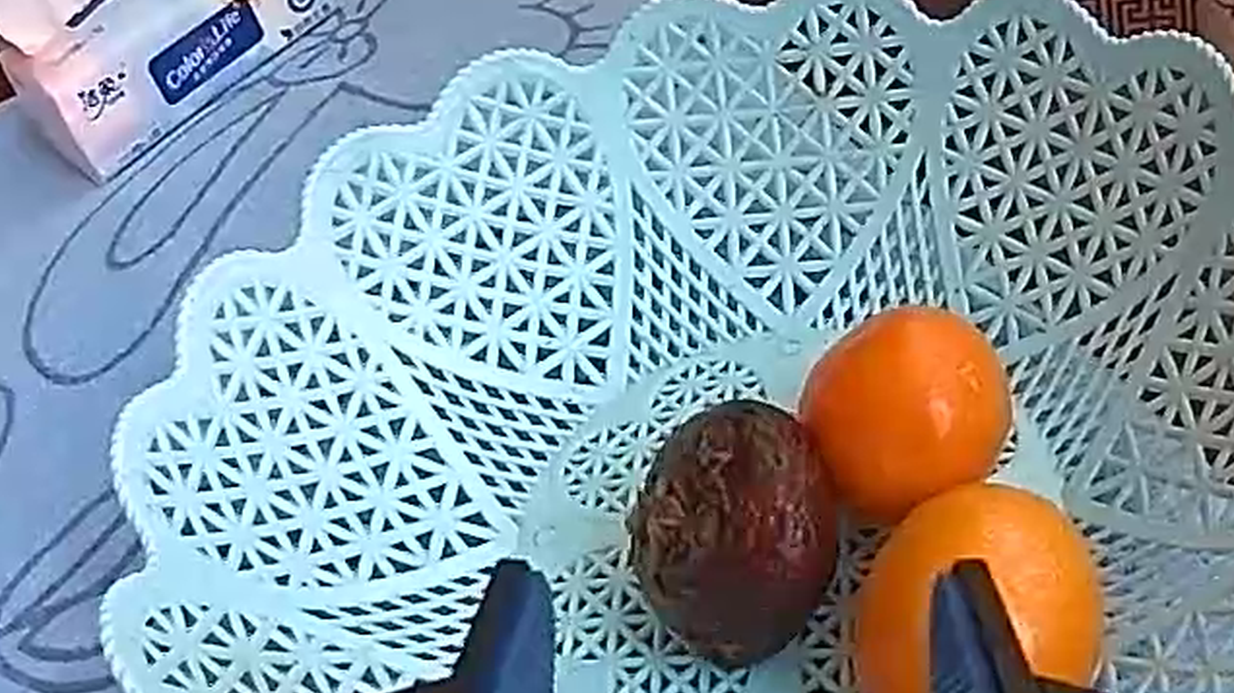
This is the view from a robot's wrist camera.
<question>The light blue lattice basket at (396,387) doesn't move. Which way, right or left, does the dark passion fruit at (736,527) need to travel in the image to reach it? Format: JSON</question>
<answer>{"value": "left"}</answer>
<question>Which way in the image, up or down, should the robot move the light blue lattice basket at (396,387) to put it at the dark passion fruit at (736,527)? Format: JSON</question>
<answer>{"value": "down"}</answer>
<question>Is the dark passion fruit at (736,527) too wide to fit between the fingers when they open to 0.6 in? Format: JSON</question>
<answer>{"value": true}</answer>
